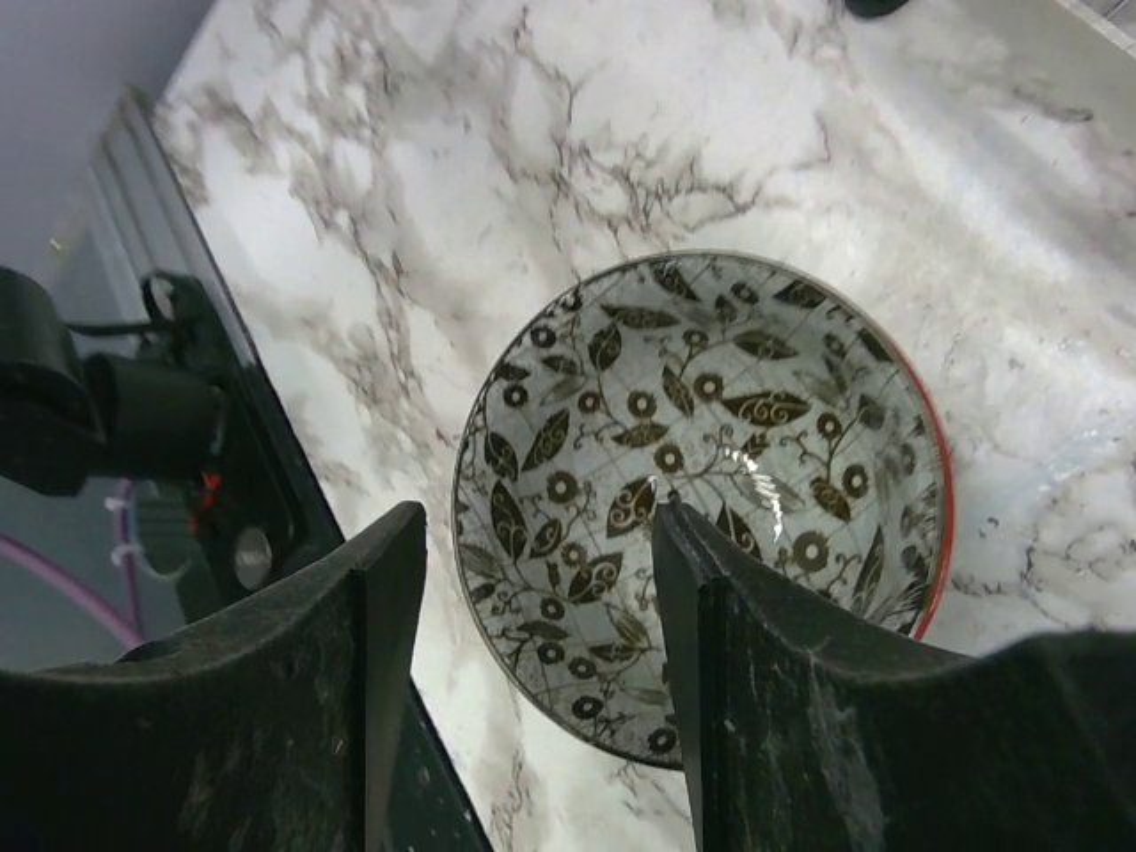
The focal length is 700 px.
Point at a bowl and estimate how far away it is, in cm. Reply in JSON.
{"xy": [719, 380], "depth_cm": 19.7}
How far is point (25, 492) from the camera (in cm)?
51.8
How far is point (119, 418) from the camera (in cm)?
32.2
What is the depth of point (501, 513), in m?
0.19
